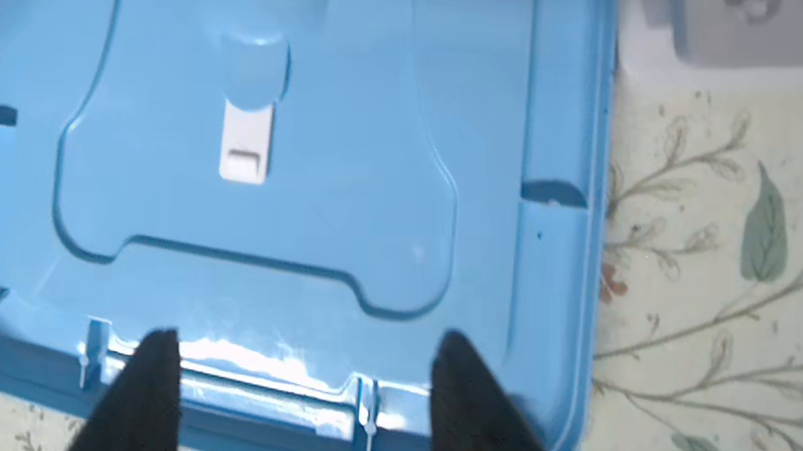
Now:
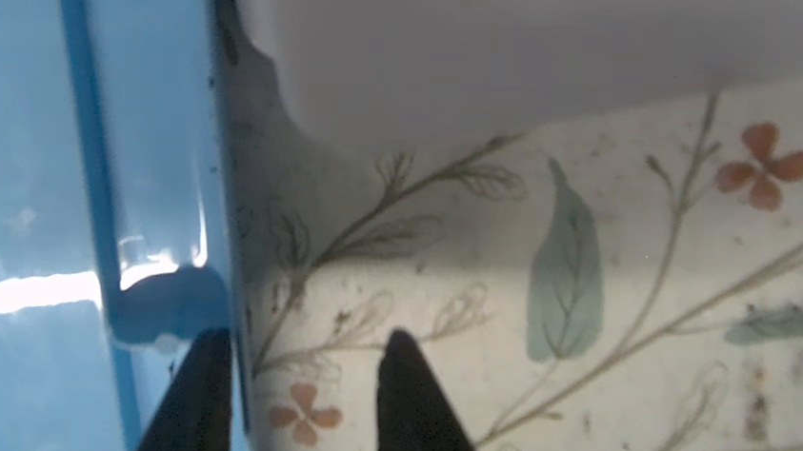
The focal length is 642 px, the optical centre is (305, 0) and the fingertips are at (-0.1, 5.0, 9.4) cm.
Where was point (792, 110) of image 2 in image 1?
out of view
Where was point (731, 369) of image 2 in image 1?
out of view
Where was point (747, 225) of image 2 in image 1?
out of view
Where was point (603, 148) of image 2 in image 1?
[788, 161]
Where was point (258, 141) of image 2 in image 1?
[604, 123]
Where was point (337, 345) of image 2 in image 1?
[630, 244]
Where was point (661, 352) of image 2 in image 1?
out of view
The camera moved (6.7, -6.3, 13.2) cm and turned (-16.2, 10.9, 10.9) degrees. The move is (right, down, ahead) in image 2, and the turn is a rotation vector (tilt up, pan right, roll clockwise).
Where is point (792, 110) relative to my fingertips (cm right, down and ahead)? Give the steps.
In image 1: out of view, so can't triangulate
Depth ~ 10.2 cm
Right of the camera ~ 7.8 cm
Down from the camera ~ 1.6 cm
From the fingertips = (right, down, depth) - fingertips = (7.8, 1.6, 10.2) - (-0.1, 5.0, 9.4) = (7.9, -3.4, 0.8) cm
Between the fingers? no
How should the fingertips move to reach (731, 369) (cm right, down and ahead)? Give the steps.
In image 1: out of view, so can't triangulate
Depth ~ 11.1 cm
Right of the camera ~ 7.4 cm
Down from the camera ~ 6.0 cm
From the fingertips = (right, down, depth) - fingertips = (7.4, 6.0, 11.1) - (-0.1, 5.0, 9.4) = (7.5, 1.0, 1.7) cm
Between the fingers? no
